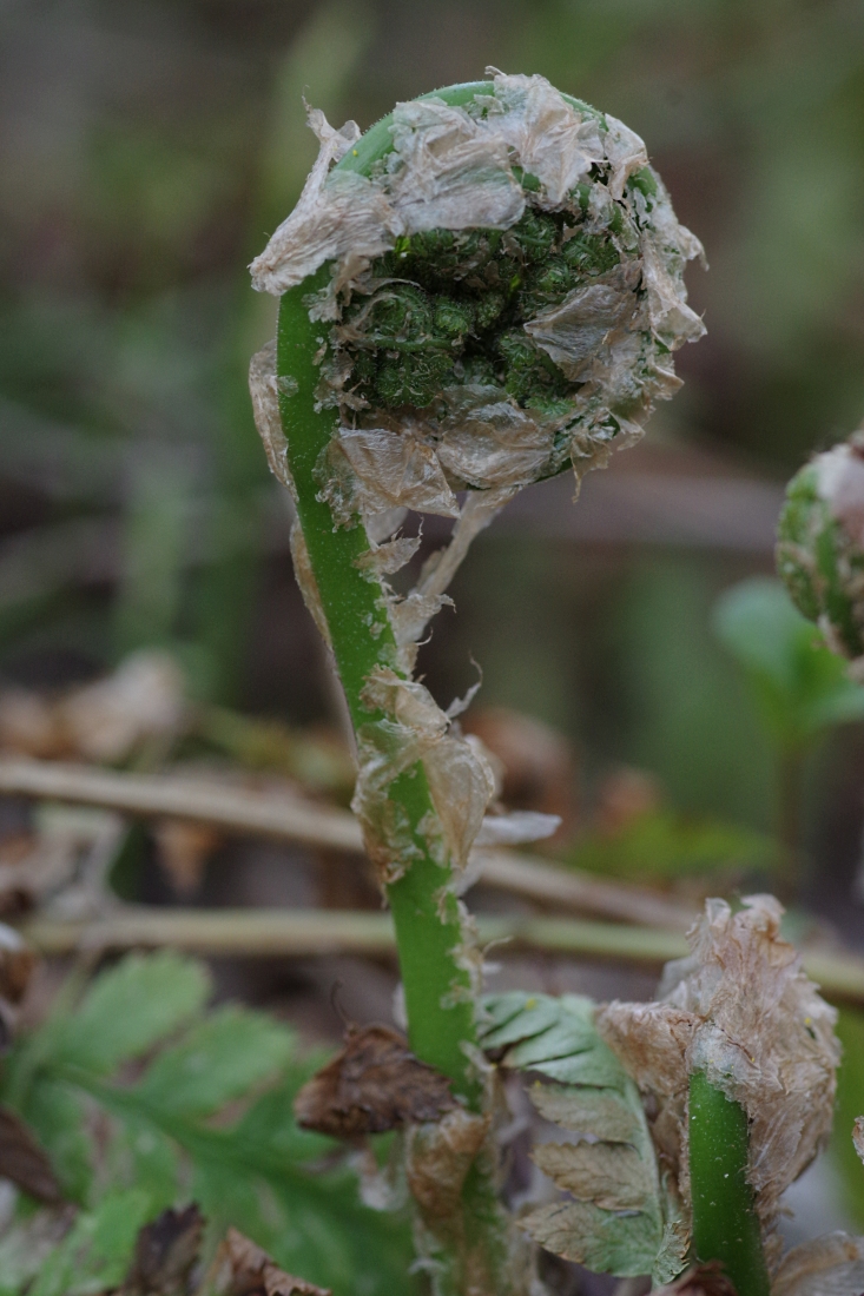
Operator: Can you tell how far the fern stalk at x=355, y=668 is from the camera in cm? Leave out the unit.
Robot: 11.9
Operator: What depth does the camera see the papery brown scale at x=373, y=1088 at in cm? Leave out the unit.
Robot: 12.4
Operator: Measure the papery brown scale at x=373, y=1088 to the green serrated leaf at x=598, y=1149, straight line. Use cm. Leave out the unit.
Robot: 1.5
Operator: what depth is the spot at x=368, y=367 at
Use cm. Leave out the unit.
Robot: 11.3
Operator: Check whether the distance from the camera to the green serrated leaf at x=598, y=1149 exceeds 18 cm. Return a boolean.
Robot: false
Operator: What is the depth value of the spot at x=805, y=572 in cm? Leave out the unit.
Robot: 12.1
